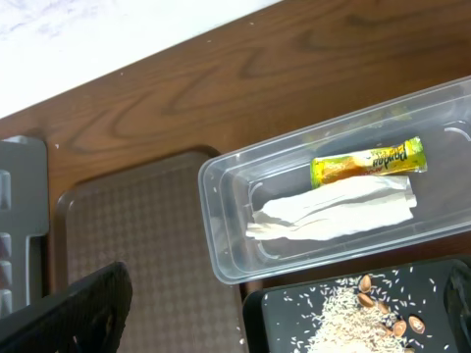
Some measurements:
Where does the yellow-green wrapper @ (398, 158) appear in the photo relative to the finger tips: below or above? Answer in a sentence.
In the photo, the yellow-green wrapper @ (398, 158) is above the finger tips.
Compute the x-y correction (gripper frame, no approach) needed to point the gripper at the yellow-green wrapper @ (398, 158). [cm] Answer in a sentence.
To center the yellow-green wrapper @ (398, 158) on the tool axis, the gripper moves 13.0 centimetres to the right and 6.2 centimetres down.
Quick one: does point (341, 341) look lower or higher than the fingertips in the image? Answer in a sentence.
Point (341, 341) is lower in the image.
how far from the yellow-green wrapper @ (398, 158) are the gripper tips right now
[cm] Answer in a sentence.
The gap from the gripper tips to the yellow-green wrapper is around 30.4 centimetres.
